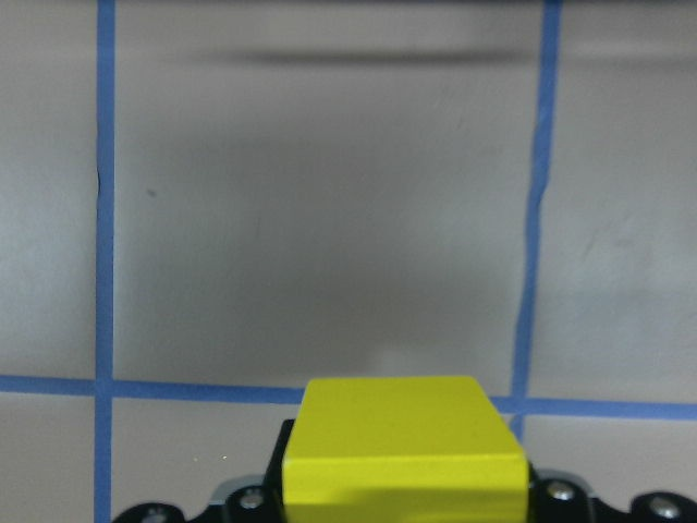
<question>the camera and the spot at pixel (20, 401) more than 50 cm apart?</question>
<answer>Nope.</answer>
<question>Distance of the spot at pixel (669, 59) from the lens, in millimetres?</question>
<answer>Around 280 mm.</answer>
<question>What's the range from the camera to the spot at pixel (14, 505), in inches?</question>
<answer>Around 11.7 in.</answer>
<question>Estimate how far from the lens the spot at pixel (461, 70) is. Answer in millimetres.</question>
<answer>Around 280 mm.</answer>
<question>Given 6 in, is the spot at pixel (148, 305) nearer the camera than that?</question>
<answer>Nope.</answer>
